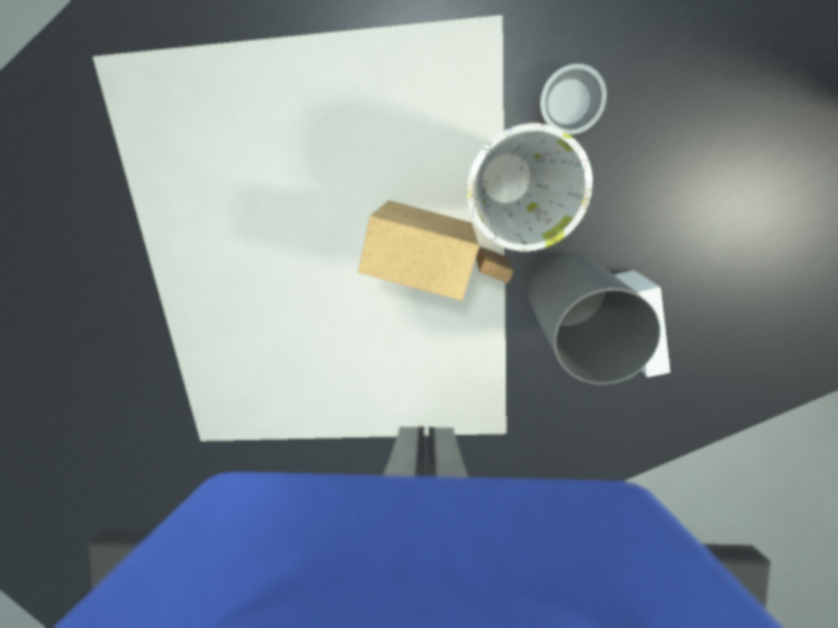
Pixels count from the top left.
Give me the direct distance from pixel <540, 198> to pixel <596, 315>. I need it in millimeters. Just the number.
151
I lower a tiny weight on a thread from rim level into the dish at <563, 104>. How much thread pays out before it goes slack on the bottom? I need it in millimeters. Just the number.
17
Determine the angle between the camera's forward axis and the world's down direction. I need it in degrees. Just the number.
20
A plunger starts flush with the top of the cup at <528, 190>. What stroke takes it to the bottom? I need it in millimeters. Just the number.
131
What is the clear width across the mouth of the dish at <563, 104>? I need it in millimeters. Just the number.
49
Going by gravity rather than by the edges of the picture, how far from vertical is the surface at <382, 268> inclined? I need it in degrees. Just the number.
90
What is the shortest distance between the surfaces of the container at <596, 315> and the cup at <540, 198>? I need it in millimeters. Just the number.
51
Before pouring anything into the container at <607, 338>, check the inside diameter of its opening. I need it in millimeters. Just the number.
80
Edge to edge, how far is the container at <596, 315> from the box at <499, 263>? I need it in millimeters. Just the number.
35
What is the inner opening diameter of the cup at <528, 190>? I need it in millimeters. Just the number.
78
